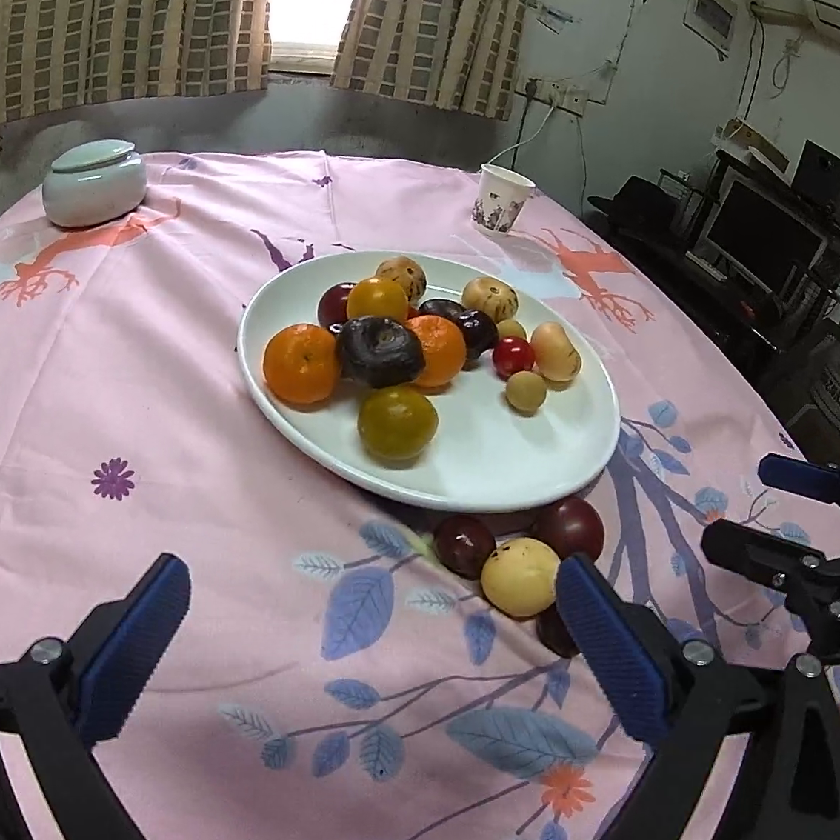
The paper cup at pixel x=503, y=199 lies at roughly 49.2 centimeters from the camera.
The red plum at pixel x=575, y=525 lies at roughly 20.4 centimeters from the camera.
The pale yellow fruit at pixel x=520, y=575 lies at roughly 18.1 centimeters from the camera.
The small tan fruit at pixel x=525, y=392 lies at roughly 28.1 centimeters from the camera.
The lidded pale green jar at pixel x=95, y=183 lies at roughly 38.6 centimeters from the camera.
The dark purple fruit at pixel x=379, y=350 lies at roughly 23.7 centimeters from the camera.
